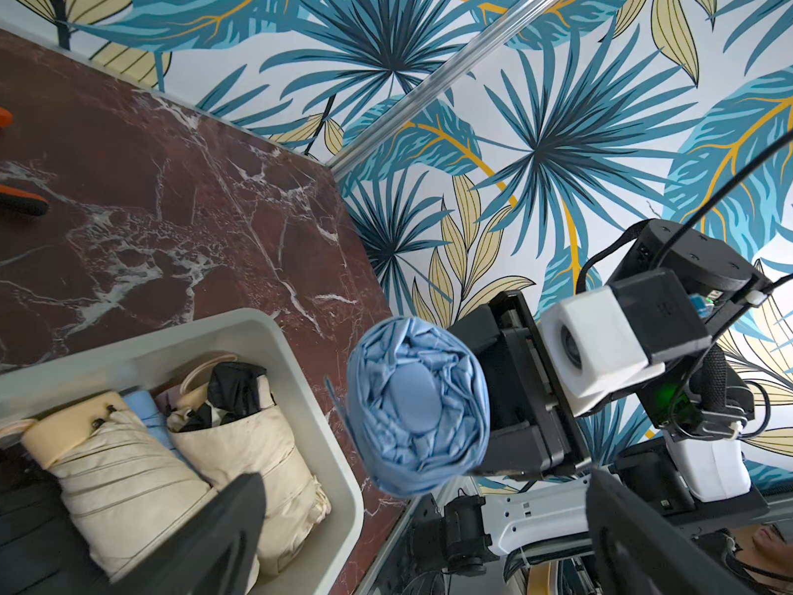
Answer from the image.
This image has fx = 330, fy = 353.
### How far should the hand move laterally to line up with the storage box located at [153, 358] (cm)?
Roughly 18.7 cm to the left.

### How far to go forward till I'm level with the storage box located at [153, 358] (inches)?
Approx. 5.0 in.

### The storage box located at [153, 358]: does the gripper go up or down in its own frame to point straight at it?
Shift down.

